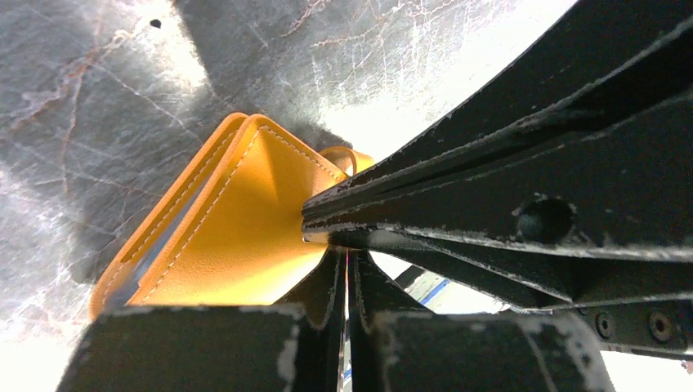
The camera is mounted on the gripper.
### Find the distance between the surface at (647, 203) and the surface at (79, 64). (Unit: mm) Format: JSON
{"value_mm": 106}

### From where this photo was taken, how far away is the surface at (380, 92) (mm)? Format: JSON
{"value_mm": 144}

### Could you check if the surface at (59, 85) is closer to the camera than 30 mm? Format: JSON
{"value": false}

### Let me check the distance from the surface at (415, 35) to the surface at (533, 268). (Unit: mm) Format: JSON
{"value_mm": 98}

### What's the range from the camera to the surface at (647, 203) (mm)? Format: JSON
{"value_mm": 46}

